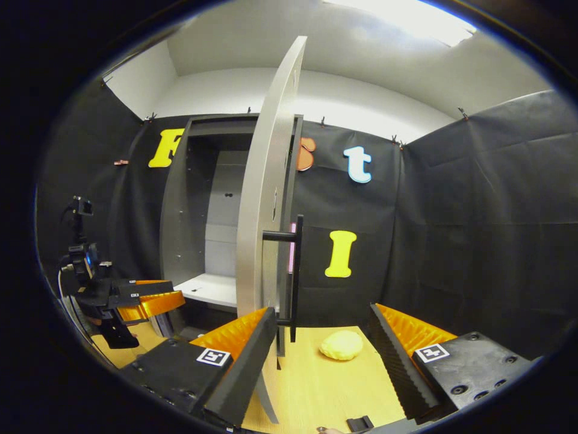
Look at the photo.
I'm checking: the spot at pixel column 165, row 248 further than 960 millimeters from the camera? no
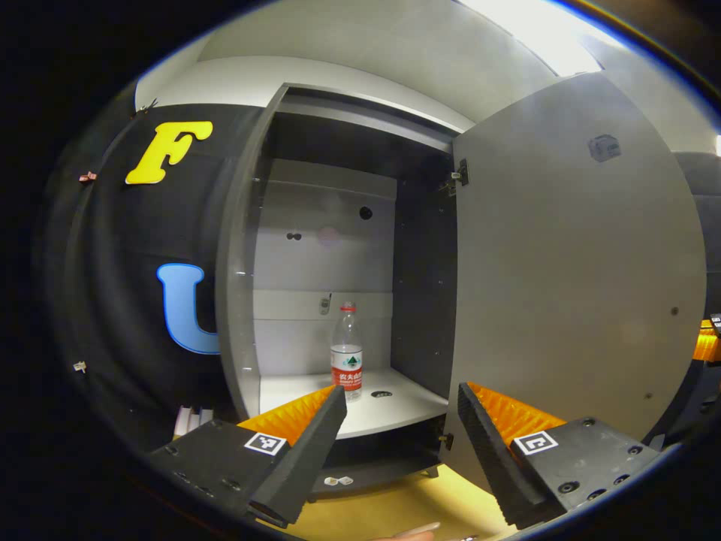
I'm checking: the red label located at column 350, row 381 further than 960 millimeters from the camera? no
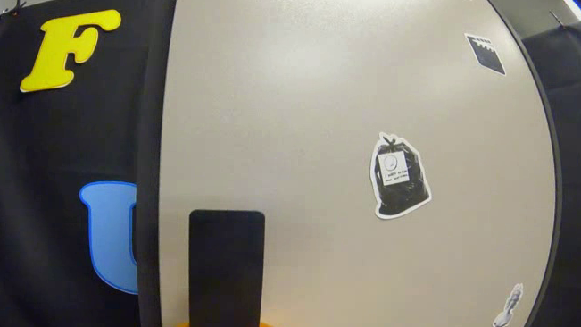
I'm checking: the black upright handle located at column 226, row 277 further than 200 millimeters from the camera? no
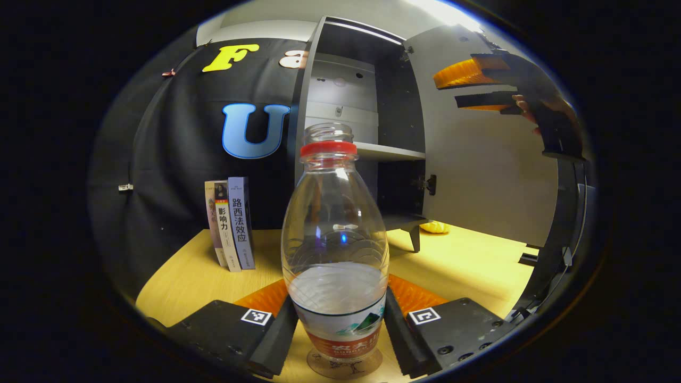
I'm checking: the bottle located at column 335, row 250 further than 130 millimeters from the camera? no
